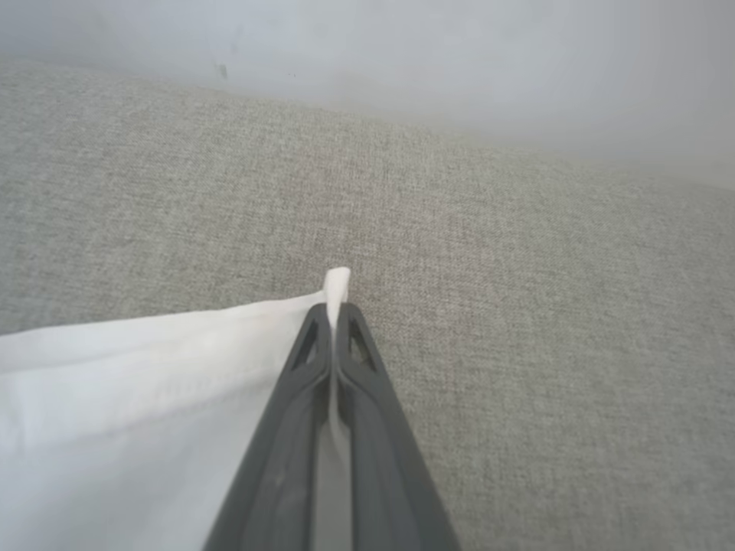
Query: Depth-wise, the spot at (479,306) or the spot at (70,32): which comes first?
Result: The spot at (479,306)
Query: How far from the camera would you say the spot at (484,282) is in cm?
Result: About 13.0 centimeters
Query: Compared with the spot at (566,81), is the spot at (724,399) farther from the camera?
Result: No
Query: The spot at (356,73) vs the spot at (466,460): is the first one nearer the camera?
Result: No
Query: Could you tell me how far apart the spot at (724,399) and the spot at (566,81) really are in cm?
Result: About 19.1 centimeters
